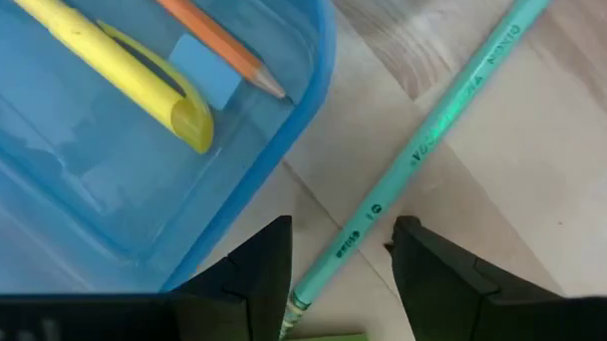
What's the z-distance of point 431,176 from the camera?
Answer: 9.7 cm.
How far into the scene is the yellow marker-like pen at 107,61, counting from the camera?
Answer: 9.9 cm.
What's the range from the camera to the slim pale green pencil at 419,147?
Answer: 9.7 cm.
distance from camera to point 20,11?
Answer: 11.6 cm.
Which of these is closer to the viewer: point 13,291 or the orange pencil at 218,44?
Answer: The orange pencil at 218,44.
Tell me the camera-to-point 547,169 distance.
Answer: 9.0 cm.
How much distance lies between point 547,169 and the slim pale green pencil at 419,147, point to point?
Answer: 3.6 cm.
